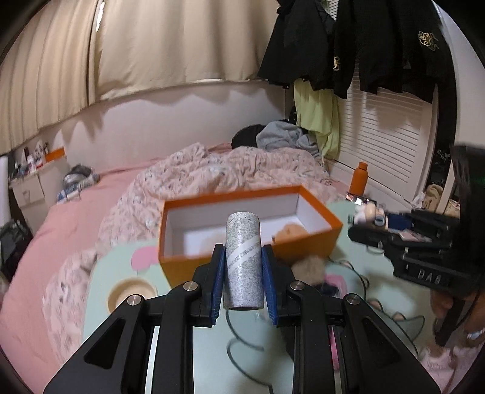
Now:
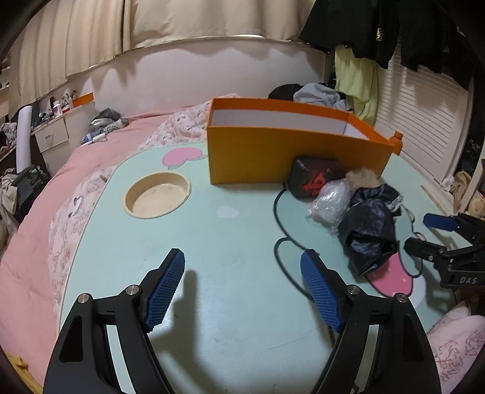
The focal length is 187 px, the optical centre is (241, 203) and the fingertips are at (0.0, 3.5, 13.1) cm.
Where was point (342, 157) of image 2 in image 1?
[288, 254]
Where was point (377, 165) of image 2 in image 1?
[324, 248]
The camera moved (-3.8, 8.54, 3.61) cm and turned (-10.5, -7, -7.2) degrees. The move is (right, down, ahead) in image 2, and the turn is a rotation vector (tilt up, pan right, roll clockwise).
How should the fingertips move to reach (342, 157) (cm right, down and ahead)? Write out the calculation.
Same point in image 1: (288, 254)
Lens distortion: too large to triangulate
Depth: about 18.6 cm
Right of the camera: about 11.7 cm
Down from the camera: about -5.3 cm
Offset = (right, down, depth) - fingertips = (11.7, -5.3, 18.6) - (0.0, 3.5, 13.1) = (11.7, -8.8, 5.5) cm
If I closed now, would that point be between the fingertips? no
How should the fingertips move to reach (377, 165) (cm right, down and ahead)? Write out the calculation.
Same point in image 1: (324, 248)
Lens distortion: too large to triangulate
Depth: about 19.8 cm
Right of the camera: about 18.3 cm
Down from the camera: about -5.0 cm
Offset = (right, down, depth) - fingertips = (18.3, -5.0, 19.8) - (0.0, 3.5, 13.1) = (18.3, -8.5, 6.7) cm
If I closed now, would that point be between the fingertips? no
